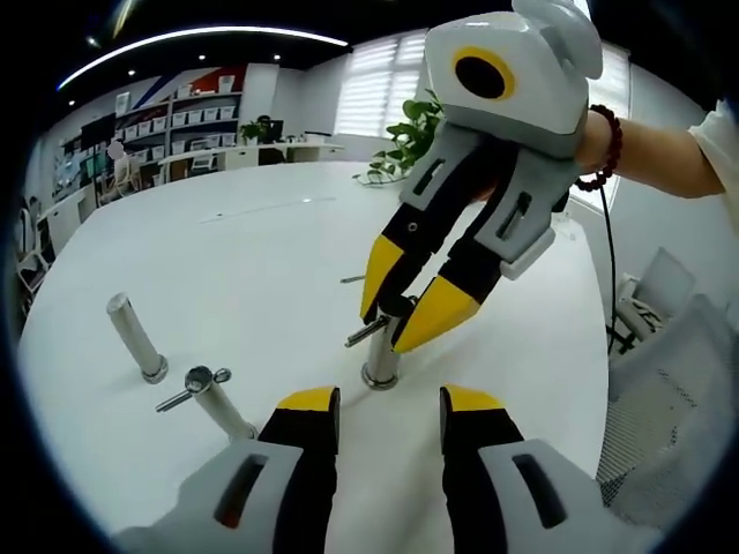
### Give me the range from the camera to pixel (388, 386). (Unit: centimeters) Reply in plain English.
Depth: 15 centimeters.

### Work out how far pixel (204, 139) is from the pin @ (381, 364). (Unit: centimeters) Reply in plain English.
~530 centimeters

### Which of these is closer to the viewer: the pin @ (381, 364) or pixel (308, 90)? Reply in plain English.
The pin @ (381, 364) is nearer the lens.

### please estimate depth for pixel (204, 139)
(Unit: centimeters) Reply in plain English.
It's about 307 centimeters away.

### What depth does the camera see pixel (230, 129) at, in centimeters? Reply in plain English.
About 336 centimeters.

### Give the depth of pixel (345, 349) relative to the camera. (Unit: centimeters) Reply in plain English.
17 centimeters, roughly.

